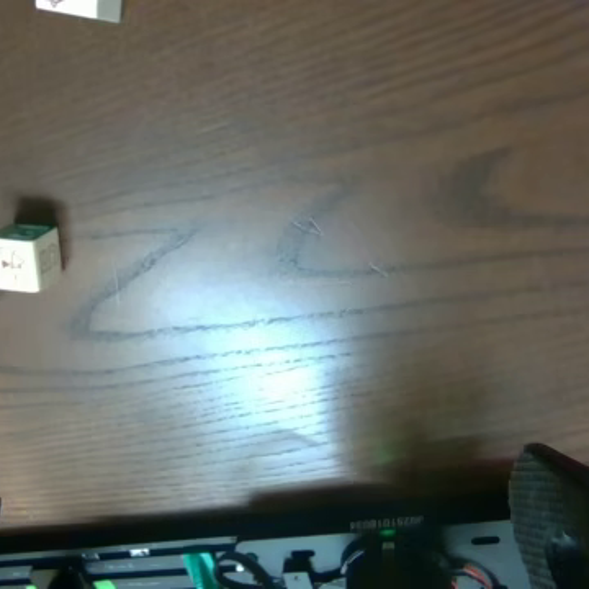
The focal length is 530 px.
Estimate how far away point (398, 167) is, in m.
0.264
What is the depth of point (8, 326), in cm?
34.6
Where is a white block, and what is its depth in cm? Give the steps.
Position in the image: (22, 246)
Edge pixels: (22, 224), (22, 292)
Span in pixels = 292 − 224 = 68 px
True span ≈ 3.8 cm
Distance from the camera = focal length × true span ÷ span in pixels = 530 × 3.8 ÷ 68 = 29.6 cm
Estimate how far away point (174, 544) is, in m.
0.376
